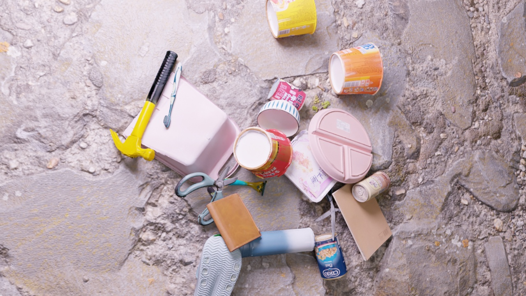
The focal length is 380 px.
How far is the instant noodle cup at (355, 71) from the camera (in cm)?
108.9
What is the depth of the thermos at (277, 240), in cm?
101.1
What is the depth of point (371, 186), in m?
1.064
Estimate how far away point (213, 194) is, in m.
0.948
